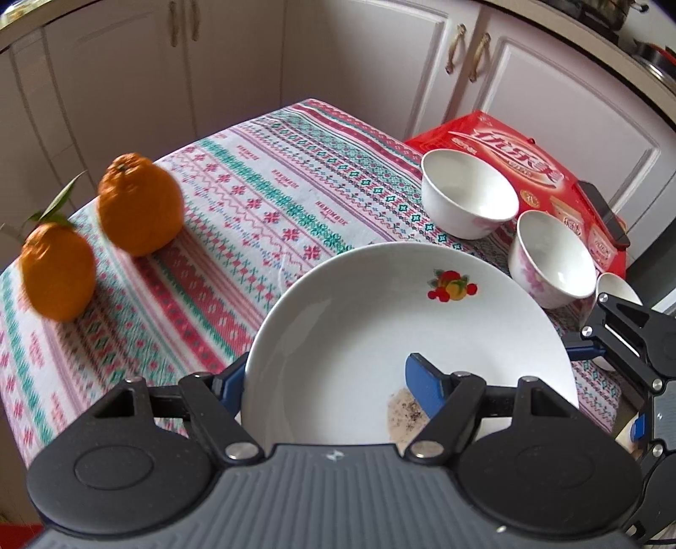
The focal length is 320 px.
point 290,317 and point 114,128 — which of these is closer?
point 290,317

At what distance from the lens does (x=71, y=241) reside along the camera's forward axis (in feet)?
0.597

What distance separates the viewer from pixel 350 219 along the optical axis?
0.307m

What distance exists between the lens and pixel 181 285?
9.53 inches

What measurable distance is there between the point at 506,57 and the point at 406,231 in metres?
0.609

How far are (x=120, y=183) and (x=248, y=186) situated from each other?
150mm

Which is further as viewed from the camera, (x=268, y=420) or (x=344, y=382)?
(x=344, y=382)

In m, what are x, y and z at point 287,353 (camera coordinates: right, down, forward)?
(-0.022, 0.032, 0.142)

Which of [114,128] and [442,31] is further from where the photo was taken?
[114,128]

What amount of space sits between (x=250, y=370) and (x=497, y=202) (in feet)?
1.011

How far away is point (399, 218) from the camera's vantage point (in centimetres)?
31.6

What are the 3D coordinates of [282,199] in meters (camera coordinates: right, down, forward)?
(-0.054, -0.085, 0.310)

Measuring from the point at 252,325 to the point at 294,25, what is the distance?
1.052 meters

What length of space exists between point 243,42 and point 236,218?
86.0 centimetres

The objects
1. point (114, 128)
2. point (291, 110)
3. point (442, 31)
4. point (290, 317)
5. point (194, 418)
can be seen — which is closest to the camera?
point (194, 418)

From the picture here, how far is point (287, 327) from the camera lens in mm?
143

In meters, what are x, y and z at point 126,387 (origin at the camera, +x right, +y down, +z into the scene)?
(-0.067, 0.033, 0.081)

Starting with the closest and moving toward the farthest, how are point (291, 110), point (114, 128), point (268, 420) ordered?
point (268, 420), point (291, 110), point (114, 128)

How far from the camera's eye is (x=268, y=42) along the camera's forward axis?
81.7cm

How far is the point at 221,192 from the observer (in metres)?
0.308

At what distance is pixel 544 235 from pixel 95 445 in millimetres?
386

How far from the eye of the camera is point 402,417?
0.141 meters

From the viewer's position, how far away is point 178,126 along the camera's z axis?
0.806 metres
